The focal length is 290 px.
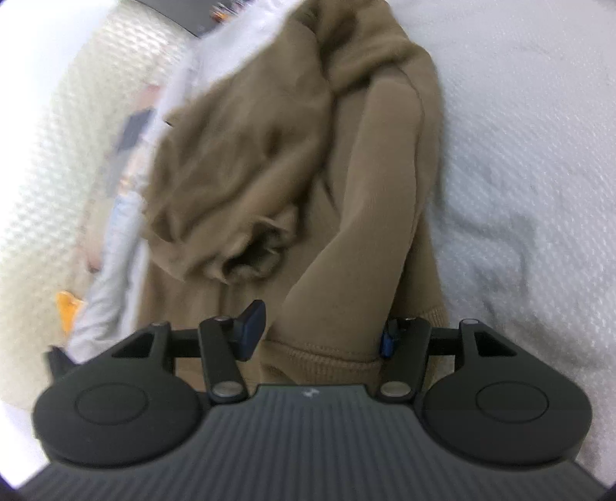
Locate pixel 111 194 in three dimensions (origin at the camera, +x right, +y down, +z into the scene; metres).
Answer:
(-0.662, -0.159, 0.763)

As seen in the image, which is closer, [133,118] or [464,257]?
[464,257]

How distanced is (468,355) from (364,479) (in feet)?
0.16

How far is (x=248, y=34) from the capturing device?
26.10 inches

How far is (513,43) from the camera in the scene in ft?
0.54

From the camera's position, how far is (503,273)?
0.465 ft

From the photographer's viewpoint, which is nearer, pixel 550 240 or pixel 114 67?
pixel 550 240

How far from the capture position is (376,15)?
9.24 inches

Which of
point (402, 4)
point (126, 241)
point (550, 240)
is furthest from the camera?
point (126, 241)

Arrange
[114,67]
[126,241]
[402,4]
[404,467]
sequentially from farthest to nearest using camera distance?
[114,67]
[126,241]
[402,4]
[404,467]

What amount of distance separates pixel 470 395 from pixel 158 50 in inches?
56.98

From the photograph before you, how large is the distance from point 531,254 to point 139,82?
4.355 ft

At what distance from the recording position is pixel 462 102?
190 millimetres

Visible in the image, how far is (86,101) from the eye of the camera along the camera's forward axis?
74.1cm

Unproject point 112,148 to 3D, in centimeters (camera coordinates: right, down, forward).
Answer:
(-77.0, -36.3, 85.5)

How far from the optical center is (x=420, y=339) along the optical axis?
0.08m

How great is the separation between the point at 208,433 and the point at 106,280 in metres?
0.74

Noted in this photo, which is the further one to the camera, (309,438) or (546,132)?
(546,132)

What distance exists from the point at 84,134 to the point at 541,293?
4.096ft

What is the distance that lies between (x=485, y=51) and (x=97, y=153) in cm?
116.3

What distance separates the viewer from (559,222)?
124mm

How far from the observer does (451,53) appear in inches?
8.21

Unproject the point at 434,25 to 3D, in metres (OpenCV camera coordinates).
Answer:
(0.133, -0.241, 0.229)
